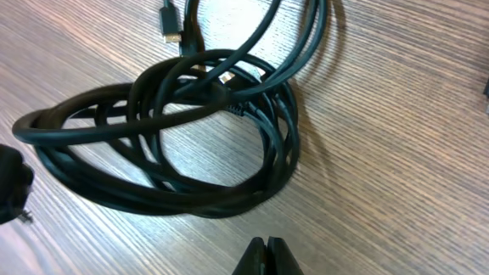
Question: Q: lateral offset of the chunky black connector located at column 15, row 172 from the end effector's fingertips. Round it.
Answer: left by 6 cm

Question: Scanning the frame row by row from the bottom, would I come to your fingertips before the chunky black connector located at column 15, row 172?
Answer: yes

